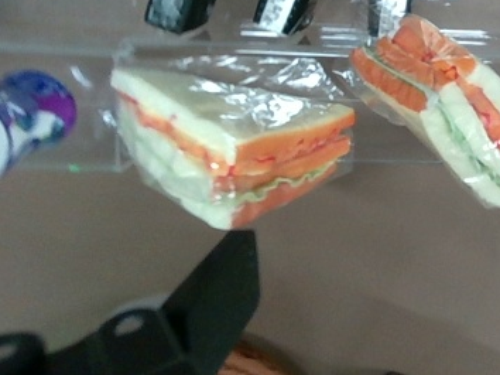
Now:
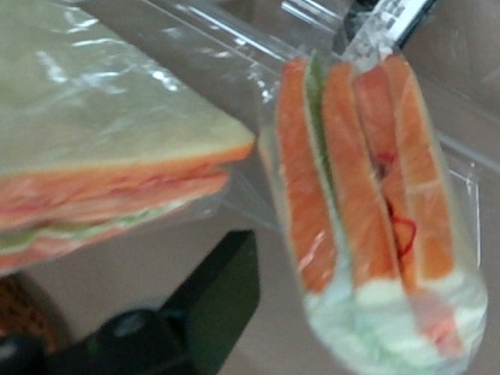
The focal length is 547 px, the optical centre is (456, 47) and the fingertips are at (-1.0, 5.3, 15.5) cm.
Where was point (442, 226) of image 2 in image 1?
[467, 57]
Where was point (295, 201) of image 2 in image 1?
[394, 94]
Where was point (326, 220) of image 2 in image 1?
[413, 87]
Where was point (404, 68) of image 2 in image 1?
[416, 18]
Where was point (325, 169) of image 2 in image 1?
[400, 75]
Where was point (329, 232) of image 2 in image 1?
[417, 89]
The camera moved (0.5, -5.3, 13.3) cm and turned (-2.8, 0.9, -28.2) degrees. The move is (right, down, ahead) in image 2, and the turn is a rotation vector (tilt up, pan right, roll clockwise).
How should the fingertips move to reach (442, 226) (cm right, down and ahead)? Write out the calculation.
Same point in image 1: (467, 57)
Lens distortion: small
Corrected for the turn = (467, 57) rotated by (2.8, -0.9, 28.2) degrees = (459, 33)
Disparity in y = 33 − 226 = -193 px
Pixels from centre = 33 − 47 = -14 px
Depth = (focal length × move down − pixels from centre × move ahead) ÷ disparity = (547 × (-5.3) − (-14) × 13.3) ÷ (-193) = (-2899.1 − (-186.2)) ÷ (-193) = -2712.9 ÷ (-193) = 14.1 cm
Right of the camera = (x − centre x) × depth ÷ focal length = (442 − 456) × 14.1 ÷ 547 = -0.4 cm
Down from the camera = (y − centre y) × depth ÷ focal length = (226 − 47) × 14.1 ÷ 547 = 4.6 cm
Offset = (right, down, depth) − fingertips = (-0.4, 4.6, 14.1) − (-1.0, 5.3, 15.5) = (0.6, -0.7, -1.4) cm
If I closed now, would that point be between the fingertips? yes
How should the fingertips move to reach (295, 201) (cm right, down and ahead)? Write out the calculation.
Same point in image 1: (394, 94)
Lens distortion: small
Corrected for the turn = (394, 94) rotated by (2.8, -0.9, 28.2) degrees = (377, 31)
Disparity in y = 31 − 201 = -170 px
Pixels from centre = 31 − 47 = -16 px
Depth = (focal length × move down − pixels from centre × move ahead) ÷ disparity = (547 × (-5.3) − (-16) × 13.3) ÷ (-170) = (-2899.1 − (-212.8)) ÷ (-170) = -2686.3 ÷ (-170) = 15.8 cm
Right of the camera = (x − centre x) × depth ÷ focal length = (295 − 456) × 15.8 ÷ 547 = -4.7 cm
Down from the camera = (y − centre y) × depth ÷ focal length = (201 − 47) × 15.8 ÷ 547 = 4.4 cm
Offset = (right, down, depth) − fingertips = (-4.7, 4.4, 15.8) − (-1.0, 5.3, 15.5) = (-3.7, -0.9, 0.3) cm
If I closed now, would that point be between the fingertips? maybe
